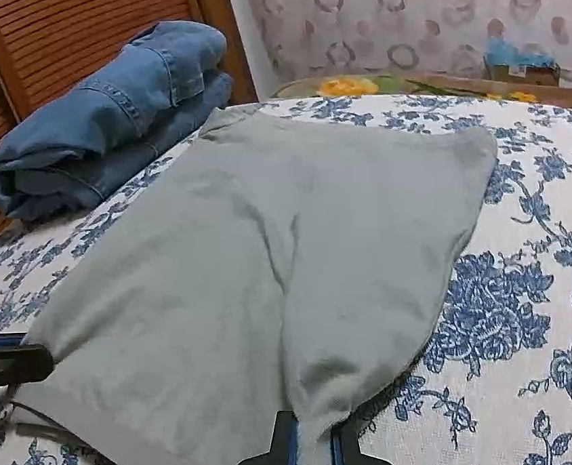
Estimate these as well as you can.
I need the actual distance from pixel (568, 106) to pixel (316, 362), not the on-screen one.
1280 millimetres

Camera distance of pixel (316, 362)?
135 millimetres

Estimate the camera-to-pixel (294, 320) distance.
159 millimetres

